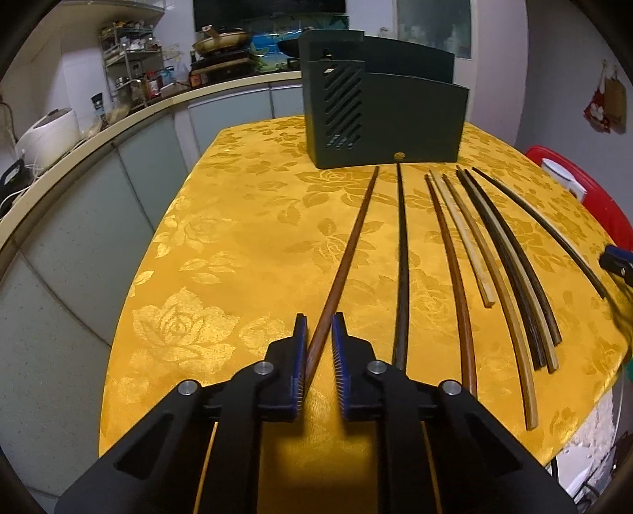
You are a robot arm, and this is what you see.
Prompt: Does the spot at column 344, row 195 fall at a range of less than 0.46 meters from the camera? Write 1 for yes and 0 for no.
Response: 1

Prompt: How far apart are the spot at column 160, row 384 and the spot at column 145, row 397 in real space, point to point (m)?
Response: roughly 0.014 meters

Prompt: Is distance camera to the spot at column 145, row 397 smaller than 0.2 meters? Write 1 for yes and 0 for no.
Response: 1

